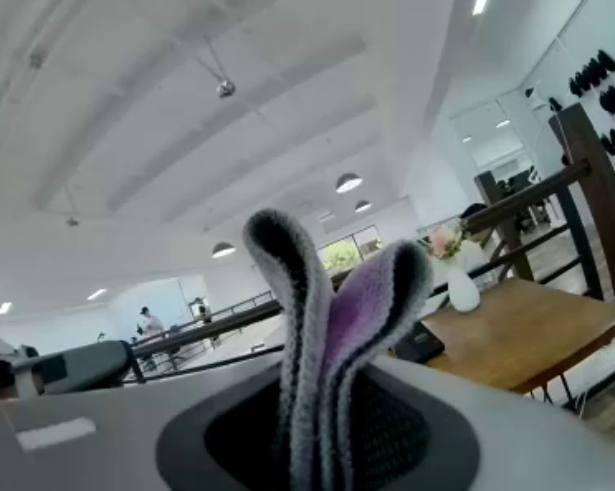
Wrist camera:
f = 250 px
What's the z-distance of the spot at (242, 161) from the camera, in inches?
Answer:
About 202.2 inches
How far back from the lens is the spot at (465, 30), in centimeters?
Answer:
About 132.0 centimeters
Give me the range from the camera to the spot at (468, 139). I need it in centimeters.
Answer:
About 353.4 centimeters
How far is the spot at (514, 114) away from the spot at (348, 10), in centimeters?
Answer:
About 317.4 centimeters
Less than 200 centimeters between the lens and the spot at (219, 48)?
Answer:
No
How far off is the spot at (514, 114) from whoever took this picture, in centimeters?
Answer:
About 309.7 centimeters
